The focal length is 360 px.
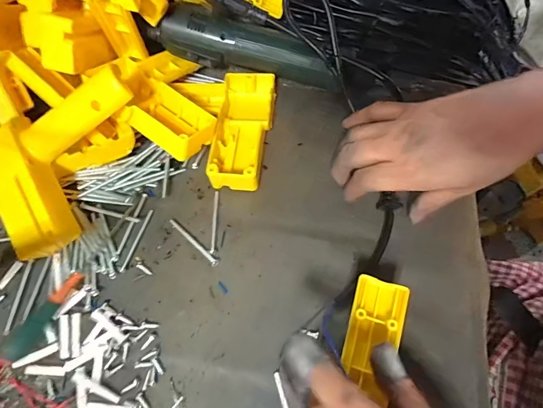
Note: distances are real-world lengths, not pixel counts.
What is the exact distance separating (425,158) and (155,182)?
222 mm

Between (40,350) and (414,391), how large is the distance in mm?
262

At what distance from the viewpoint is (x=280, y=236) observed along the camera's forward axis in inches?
11.98

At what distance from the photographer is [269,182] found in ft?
1.079

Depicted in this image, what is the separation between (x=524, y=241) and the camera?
98.7 centimetres

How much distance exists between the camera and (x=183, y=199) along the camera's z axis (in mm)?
321

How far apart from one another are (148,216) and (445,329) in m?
0.254

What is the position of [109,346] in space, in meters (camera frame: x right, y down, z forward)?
(-0.122, 0.107, 0.268)

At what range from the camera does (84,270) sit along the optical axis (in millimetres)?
289

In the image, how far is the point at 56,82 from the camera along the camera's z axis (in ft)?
0.993

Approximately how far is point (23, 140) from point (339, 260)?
0.897ft

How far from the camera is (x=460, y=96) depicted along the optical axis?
0.248m

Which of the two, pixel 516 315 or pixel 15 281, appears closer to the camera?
pixel 15 281

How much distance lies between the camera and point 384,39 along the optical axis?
38.2 centimetres

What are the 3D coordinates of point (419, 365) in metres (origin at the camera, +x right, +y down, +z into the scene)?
(0.106, 0.116, 0.270)

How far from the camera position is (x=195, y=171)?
12.99 inches

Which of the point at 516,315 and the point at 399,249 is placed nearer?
the point at 399,249

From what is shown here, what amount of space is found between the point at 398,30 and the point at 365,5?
0.044 m

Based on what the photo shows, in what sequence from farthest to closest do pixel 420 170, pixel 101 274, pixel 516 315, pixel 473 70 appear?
pixel 473 70
pixel 516 315
pixel 101 274
pixel 420 170

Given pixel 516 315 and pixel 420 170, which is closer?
pixel 420 170

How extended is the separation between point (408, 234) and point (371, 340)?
0.098 metres

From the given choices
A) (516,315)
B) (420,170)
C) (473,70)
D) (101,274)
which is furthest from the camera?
(473,70)

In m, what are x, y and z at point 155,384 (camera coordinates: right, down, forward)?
(-0.084, 0.130, 0.260)
